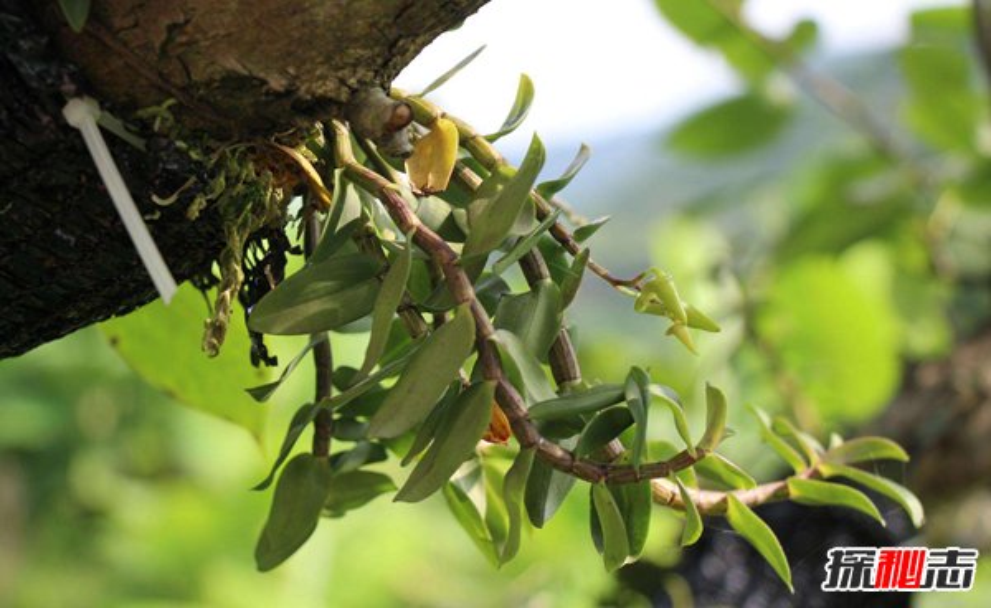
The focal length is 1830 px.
The distance between the lens and the yellow leaf at (x=433, y=157) is 16.8 inches.
The depth of the blurry green leaf at (x=185, y=361) is 22.7 inches.
The depth of the spot at (x=83, y=52) is 15.3 inches.
The camera is separated from the spot at (x=232, y=215) by 16.8 inches.
The spot at (x=134, y=171) appears at a camera distance of 15.9 inches.
Judging by eye, the spot at (x=346, y=57) is 15.4 inches from the camera.
